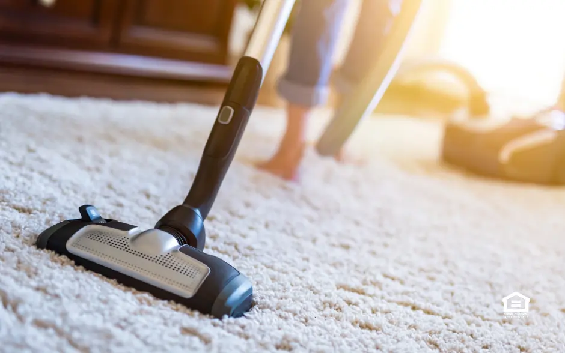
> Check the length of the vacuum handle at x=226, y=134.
201 mm
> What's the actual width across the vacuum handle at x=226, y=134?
38 mm
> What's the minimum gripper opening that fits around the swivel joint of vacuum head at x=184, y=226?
58 mm
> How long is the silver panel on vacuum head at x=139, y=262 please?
156 mm
